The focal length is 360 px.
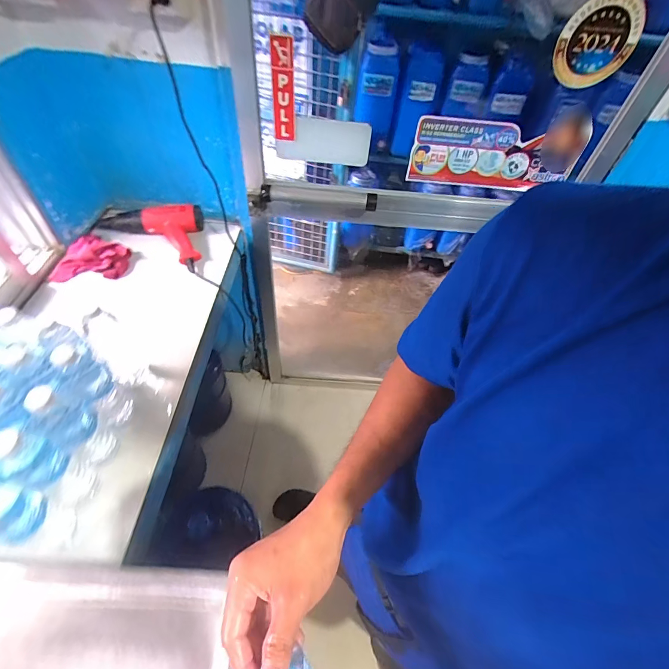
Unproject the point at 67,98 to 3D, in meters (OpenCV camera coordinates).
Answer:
(-0.636, -0.562, 0.854)

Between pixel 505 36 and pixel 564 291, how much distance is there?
225.9 centimetres

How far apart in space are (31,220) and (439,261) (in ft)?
7.679

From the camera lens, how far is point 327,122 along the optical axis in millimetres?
847

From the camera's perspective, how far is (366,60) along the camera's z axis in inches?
86.66

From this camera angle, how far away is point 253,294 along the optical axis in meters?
1.334

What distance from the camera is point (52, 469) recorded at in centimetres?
49.3

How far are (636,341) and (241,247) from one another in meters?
1.101

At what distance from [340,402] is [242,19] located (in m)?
1.425

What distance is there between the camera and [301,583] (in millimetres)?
283

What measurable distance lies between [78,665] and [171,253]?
32.99 inches

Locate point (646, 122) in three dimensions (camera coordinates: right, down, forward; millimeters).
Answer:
(713, -486, 819)

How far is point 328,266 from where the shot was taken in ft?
8.095

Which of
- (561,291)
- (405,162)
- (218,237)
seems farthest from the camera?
(405,162)

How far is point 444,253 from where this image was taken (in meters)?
2.545

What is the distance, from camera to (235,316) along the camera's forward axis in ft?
4.703

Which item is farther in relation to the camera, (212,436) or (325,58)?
(325,58)

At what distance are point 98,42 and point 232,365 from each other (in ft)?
4.108

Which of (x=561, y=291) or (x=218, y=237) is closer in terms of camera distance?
(x=561, y=291)

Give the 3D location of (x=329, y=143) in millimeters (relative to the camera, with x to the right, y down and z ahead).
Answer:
(-13, -479, 896)

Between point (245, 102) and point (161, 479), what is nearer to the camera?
point (161, 479)

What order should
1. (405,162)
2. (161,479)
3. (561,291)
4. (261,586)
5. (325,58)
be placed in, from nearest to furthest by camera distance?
(561,291) < (261,586) < (161,479) < (325,58) < (405,162)

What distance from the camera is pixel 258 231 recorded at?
3.643 ft
